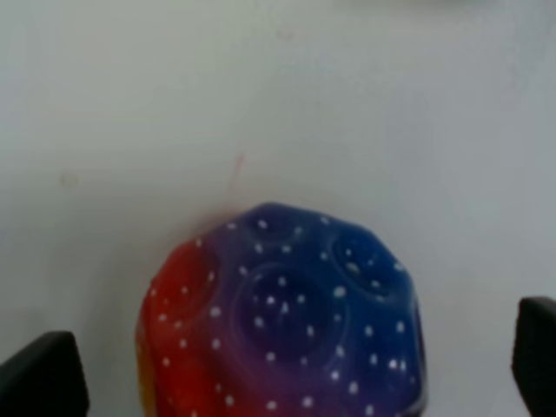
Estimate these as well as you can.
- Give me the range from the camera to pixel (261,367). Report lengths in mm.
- 97 mm, roughly.
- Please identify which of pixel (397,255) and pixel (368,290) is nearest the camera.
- Pixel (368,290) sits closer.
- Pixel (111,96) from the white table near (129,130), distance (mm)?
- Estimated: 10 mm.
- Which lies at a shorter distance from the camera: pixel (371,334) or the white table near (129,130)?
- Pixel (371,334) is nearer the lens.
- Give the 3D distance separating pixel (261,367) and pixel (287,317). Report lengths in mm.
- It's about 10 mm.
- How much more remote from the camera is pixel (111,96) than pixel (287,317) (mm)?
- 38 mm behind.
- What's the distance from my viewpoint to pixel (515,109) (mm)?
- Estimated at 145 mm.
